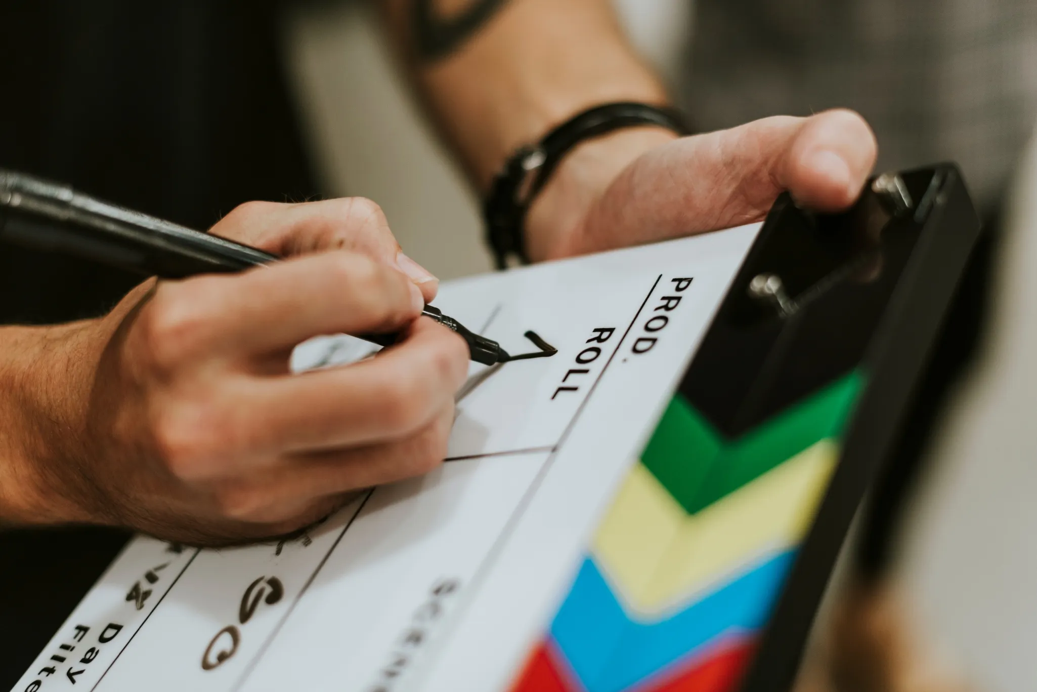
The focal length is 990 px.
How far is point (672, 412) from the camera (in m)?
0.17
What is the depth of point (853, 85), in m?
0.44
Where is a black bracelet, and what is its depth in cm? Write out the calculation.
Pixel: (547, 161)
Endpoints: (486, 225), (638, 103)
Apparent span = sqrt((638 - 486)**2 + (225 - 103)**2) = 195 px
Real span ~ 6.2 cm
Depth = focal length * real span / apparent span = 990 * 6.2 / 195 = 31.5 cm
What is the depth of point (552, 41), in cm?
36.6
